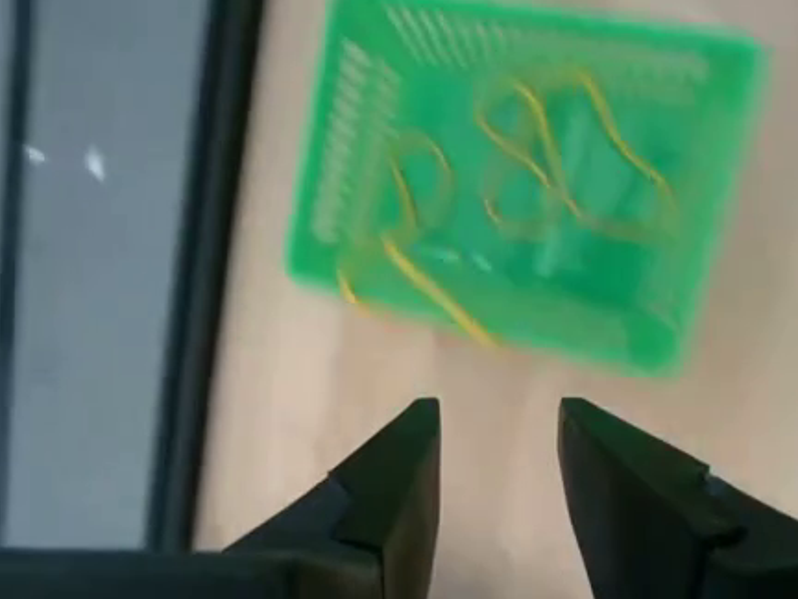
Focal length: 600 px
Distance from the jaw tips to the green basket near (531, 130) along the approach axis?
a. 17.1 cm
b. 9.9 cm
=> a
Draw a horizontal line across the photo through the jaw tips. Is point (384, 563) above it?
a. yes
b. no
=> b
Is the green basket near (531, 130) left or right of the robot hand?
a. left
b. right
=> b
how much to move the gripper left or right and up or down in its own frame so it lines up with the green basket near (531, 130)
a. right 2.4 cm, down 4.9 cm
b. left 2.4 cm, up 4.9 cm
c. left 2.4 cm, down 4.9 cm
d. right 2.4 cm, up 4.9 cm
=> d
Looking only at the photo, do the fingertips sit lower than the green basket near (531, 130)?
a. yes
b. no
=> a
